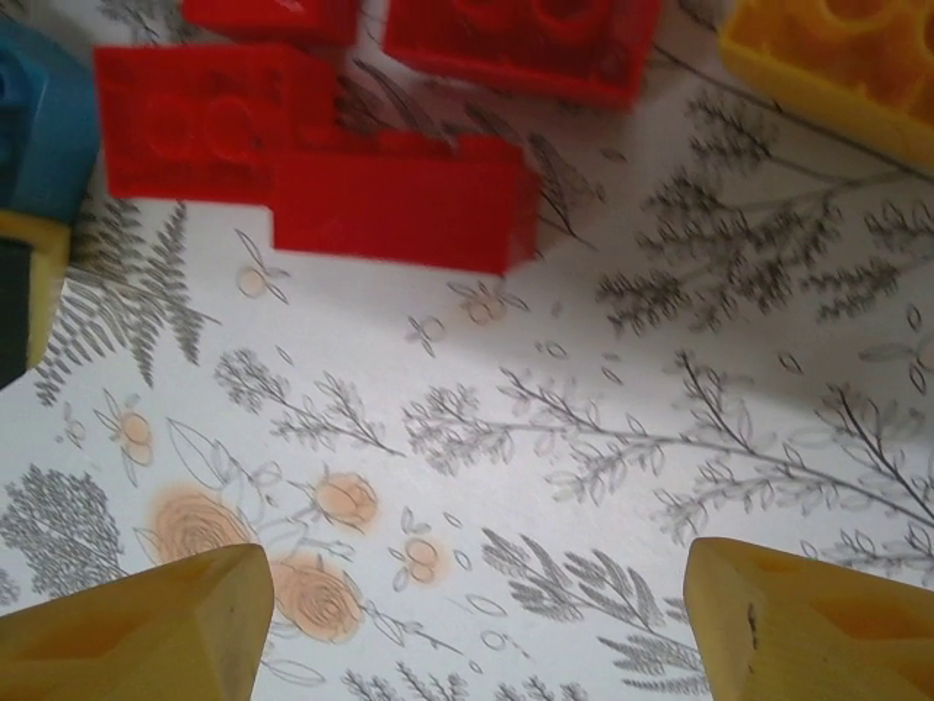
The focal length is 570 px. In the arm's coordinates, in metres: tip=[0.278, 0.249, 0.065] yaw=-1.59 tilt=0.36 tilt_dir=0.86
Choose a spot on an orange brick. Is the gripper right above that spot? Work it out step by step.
Orange brick: at (839, 60)
Spot straight below the gripper: (534, 450)
Offset right in the image ≈ 0.053 m
Offset up in the image ≈ 0.080 m
Image right, in the arm's axes = (cos(yaw), sin(yaw)) = (cos(-1.59), sin(-1.59)) = (-0.019, -1.000)
Image up, in the arm's axes = (-sin(yaw), cos(yaw)) = (1.000, -0.019)
Move = offset right × image right + offset up × image up = 0.053 × (-0.019, -1.000) + 0.080 × (1.000, -0.019) = (0.079, -0.055) m
Goal = tip + move = (0.278, 0.249) + (0.079, -0.055) = (0.357, 0.194) m
Distance to move = √(0.079² + (-0.055)²) = 0.096 m
Lined up (within 0.02 m)? 0.096 ≥ 0.02, so no
